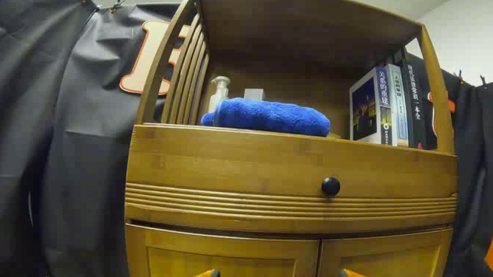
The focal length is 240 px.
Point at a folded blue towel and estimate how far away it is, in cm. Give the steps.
Position in the image: (266, 115)
Opposite edges: (213, 111), (329, 122)
Span in pixels = √((329 − 213)² + (122 − 111)²) = 117 px
True span ≈ 17.4 cm
Distance from the camera = focal length × true span ÷ span in pixels = 240 × 17.4 ÷ 117 = 35.7 cm
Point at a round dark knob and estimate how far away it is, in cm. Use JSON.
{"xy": [331, 187], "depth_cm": 28.6}
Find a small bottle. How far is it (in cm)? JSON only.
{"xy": [219, 91], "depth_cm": 54.1}
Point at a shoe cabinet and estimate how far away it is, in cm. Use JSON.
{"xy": [293, 191], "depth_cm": 28.5}
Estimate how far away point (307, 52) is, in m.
0.642
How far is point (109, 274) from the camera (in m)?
0.498
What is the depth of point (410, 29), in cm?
43.5
